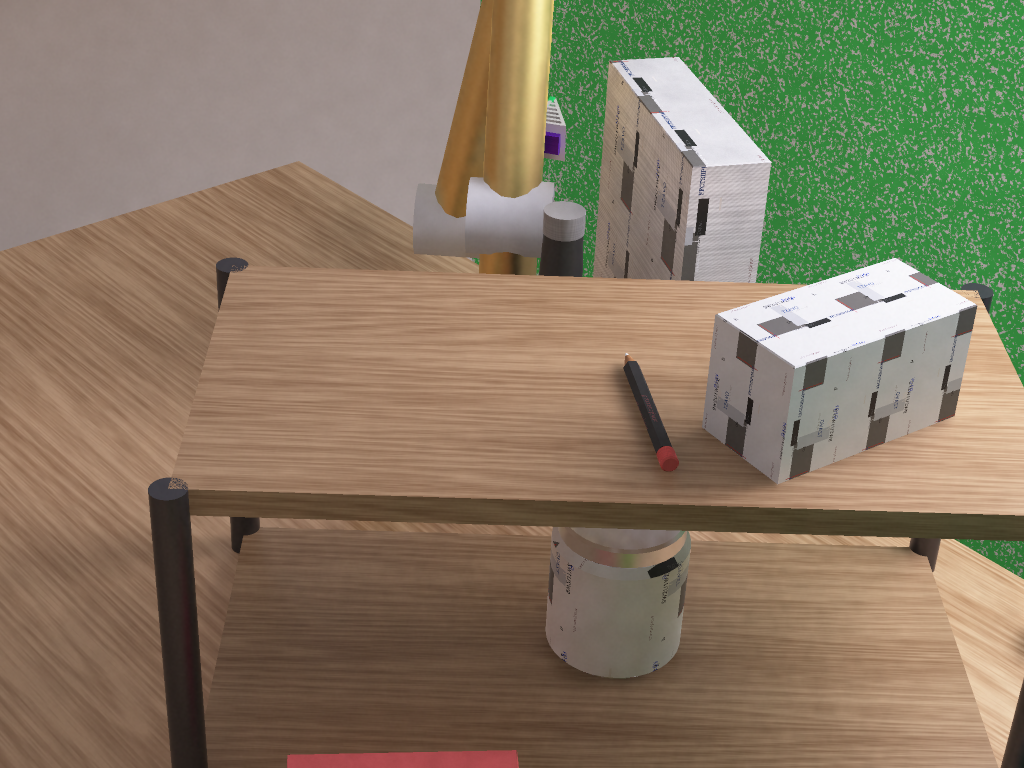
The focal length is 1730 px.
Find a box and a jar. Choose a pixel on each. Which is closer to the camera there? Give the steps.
Box: at (836, 368), depth ≈ 93.0 cm
Jar: at (616, 598), depth ≈ 108.7 cm
Compare the depths: 93.0 < 108.7
Closer to the camera: box
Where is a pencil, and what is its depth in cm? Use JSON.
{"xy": [650, 415], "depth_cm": 98.7}
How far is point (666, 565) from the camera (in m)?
1.089
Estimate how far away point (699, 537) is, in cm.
129.3
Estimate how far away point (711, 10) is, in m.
1.666
